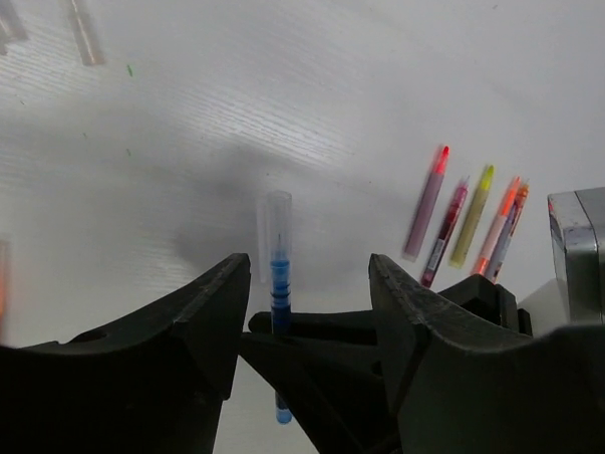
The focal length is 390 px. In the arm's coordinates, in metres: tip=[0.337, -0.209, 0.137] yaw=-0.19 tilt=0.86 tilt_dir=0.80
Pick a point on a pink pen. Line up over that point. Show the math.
Pink pen: at (460, 193)
Going straight down, the gripper lands at: (212, 211)
Gap right in the image ≈ 0.228 m
Gap up in the image ≈ -0.006 m (as if seen from straight overhead; perspective puts the point's pixel above the landing spot)
Image right, in the arm's axes = (cos(yaw), sin(yaw)) = (cos(-0.19), sin(-0.19)) = (0.982, -0.189)
Image up, in the arm's axes = (-sin(yaw), cos(yaw)) = (0.189, 0.982)
Move = gap right · image right + gap up · image up = 0.228 · (0.982, -0.189) + (-0.006) · (0.189, 0.982) = (0.223, -0.049) m
Target = tip + move = (0.337, -0.209) + (0.223, -0.049) = (0.560, -0.258) m
Length of the move = √(0.223² + (-0.049)²) = 0.228 m
Lined up already (within 0.02 m)? 0.228 ≥ 0.02, so no
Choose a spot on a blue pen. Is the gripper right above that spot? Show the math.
Blue pen: at (279, 200)
Going straight down, the gripper lands at: (212, 211)
Gap right in the image ≈ 0.047 m
Gap up in the image ≈ 0.003 m
Image right, in the arm's axes = (cos(yaw), sin(yaw)) = (cos(-0.19), sin(-0.19)) = (0.982, -0.189)
Image up, in the arm's axes = (-sin(yaw), cos(yaw)) = (0.189, 0.982)
Move = gap right · image right + gap up · image up = 0.047 · (0.982, -0.189) + 0.003 · (0.189, 0.982) = (0.047, -0.006) m
Target = tip + move = (0.337, -0.209) + (0.047, -0.006) = (0.384, -0.215) m
Length of the move = √(0.047² + (-0.006)²) = 0.047 m
Lined up (within 0.02 m)? 0.047 ≥ 0.02, so no
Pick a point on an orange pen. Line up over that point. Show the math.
Orange pen: at (509, 197)
Going straight down, the gripper lands at: (212, 211)
Gap right in the image ≈ 0.308 m
Gap up in the image ≈ -0.017 m (as if seen from straight overhead; perspective puts the point's pixel above the landing spot)
Image right, in the arm's axes = (cos(yaw), sin(yaw)) = (cos(-0.19), sin(-0.19)) = (0.982, -0.189)
Image up, in the arm's axes = (-sin(yaw), cos(yaw)) = (0.189, 0.982)
Move = gap right · image right + gap up · image up = 0.308 · (0.982, -0.189) + (-0.017) · (0.189, 0.982) = (0.299, -0.075) m
Target = tip + move = (0.337, -0.209) + (0.299, -0.075) = (0.636, -0.284) m
Length of the move = √(0.299² + (-0.075)²) = 0.308 m
Lined up already (within 0.02 m)? 0.308 ≥ 0.02, so no
